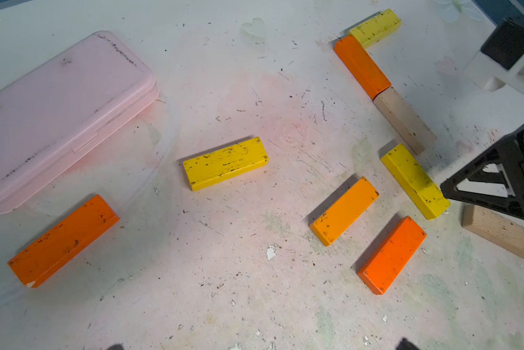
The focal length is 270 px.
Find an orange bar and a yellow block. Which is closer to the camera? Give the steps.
Orange bar: at (35, 264), depth ≈ 23.7 cm
Yellow block: at (407, 171), depth ≈ 32.5 cm
Comparison: 23.7 < 32.5
Closer to the camera: orange bar
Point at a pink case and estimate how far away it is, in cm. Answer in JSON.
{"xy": [0, 151], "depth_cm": 24.3}
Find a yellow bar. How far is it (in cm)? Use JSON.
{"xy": [369, 31], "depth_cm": 38.4}
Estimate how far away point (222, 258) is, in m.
0.276
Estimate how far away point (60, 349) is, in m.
0.233
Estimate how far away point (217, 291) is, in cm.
26.6
